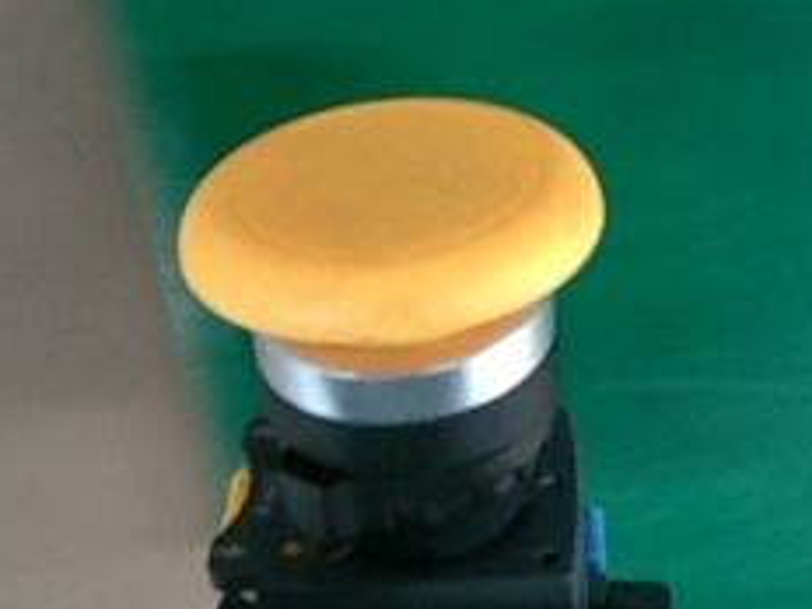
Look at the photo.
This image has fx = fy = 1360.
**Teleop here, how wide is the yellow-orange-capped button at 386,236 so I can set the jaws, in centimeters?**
3.9 cm

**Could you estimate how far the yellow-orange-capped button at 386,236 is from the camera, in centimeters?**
12.3 cm

